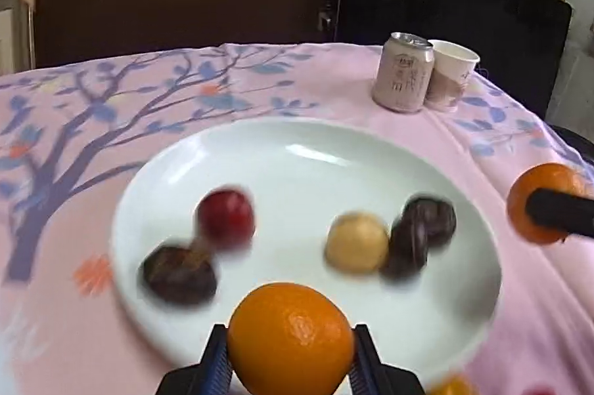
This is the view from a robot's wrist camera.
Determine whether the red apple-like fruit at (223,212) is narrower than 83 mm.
yep
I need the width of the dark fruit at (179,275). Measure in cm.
Around 4.3 cm, I'd say.
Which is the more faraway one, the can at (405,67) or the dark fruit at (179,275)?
The can is the more distant one.
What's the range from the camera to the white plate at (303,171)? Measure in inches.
Roughly 13.1 in.
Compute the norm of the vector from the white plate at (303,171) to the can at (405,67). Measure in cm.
Looks like 21.3 cm.
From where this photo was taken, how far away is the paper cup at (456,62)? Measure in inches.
The depth is 17.2 in.
